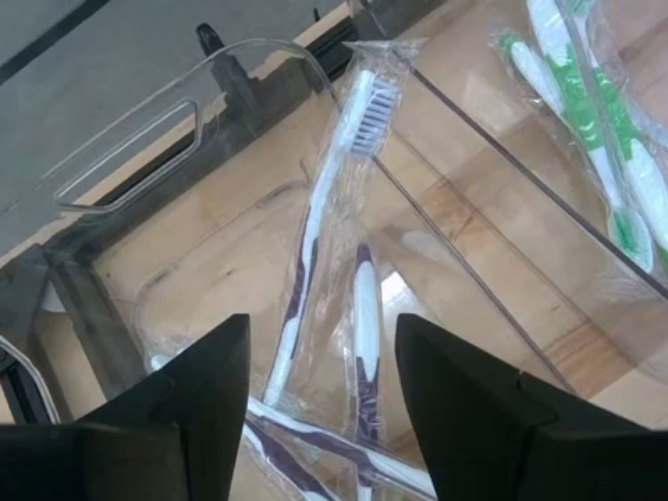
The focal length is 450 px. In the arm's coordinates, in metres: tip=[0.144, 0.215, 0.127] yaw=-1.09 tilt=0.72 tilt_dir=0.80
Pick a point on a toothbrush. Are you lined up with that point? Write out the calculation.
Toothbrush: pixel (362, 124)
Spot straight below the gripper: (376, 371)
Error right in the picture ~ 0.008 m, ignoring height (the point only appears left of the landing spot because of the viewpoint)
Error up in the picture ~ 0.079 m
Picture right, in the arm's axes = (cos(yaw), sin(yaw)) = (cos(-1.09), sin(-1.09)) = (0.462, -0.887)
Picture up, in the arm's axes = (-sin(yaw), cos(yaw)) = (0.887, 0.462)
Move = error right * picture right + error up * picture up = 0.008 * (0.462, -0.887) + 0.079 * (0.887, 0.462) = (0.074, 0.029) m
New position = tip + move = (0.144, 0.215) + (0.074, 0.029) = (0.218, 0.244) m
Length of the move = sqrt(0.074**2 + 0.029**2) = 0.079 m
Lined up (within 0.02 m)? 0.079 >= 0.02, so no
